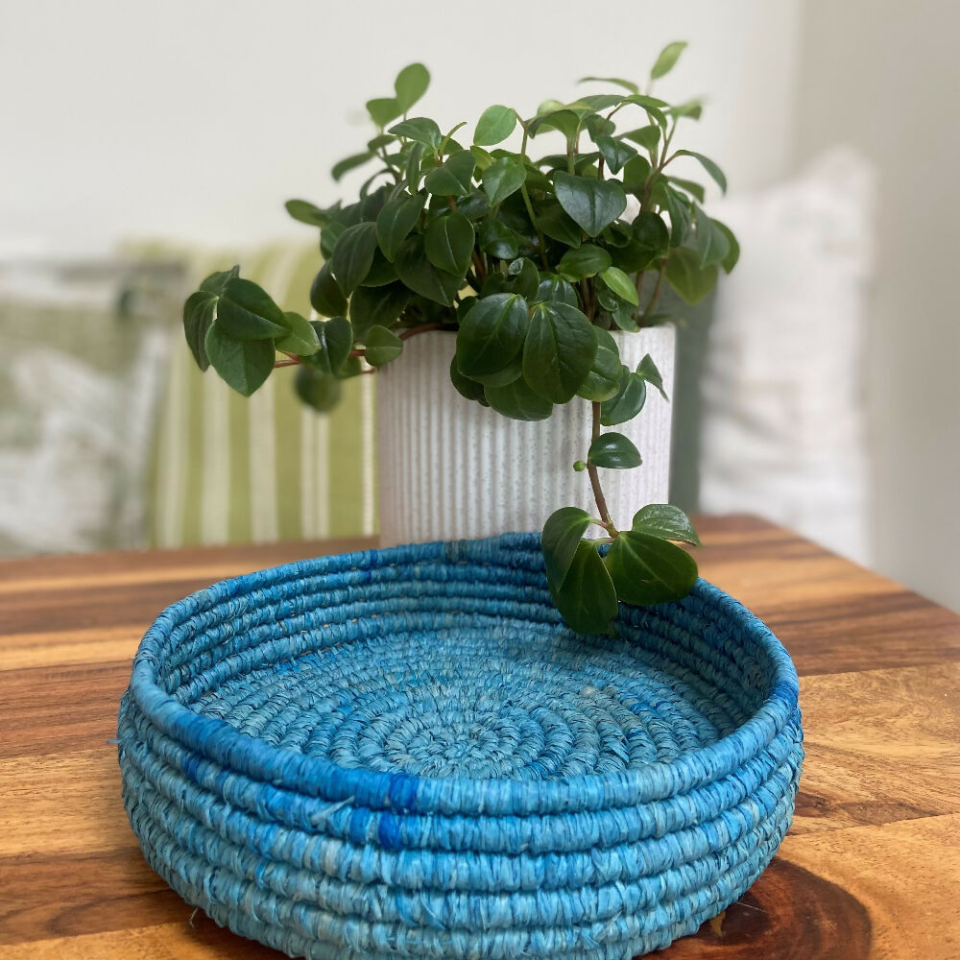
the white ceramic plant pot located at [500, 452] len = 14 centimeters
est. length of the coiled basket rim located at [450, 787] = 22 centimeters
estimated depth of the coiled basket rim located at [450, 787] = 47 centimeters
